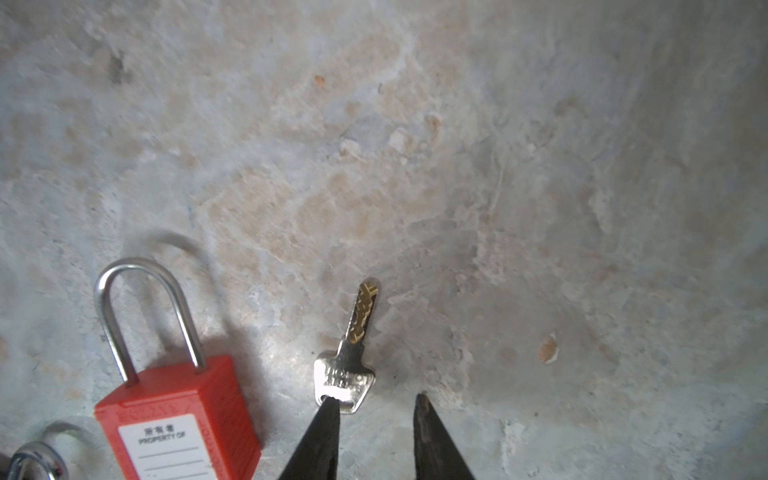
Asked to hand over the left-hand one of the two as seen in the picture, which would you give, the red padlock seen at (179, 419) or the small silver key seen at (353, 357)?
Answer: the red padlock
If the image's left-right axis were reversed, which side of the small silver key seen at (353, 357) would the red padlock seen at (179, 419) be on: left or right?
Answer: right
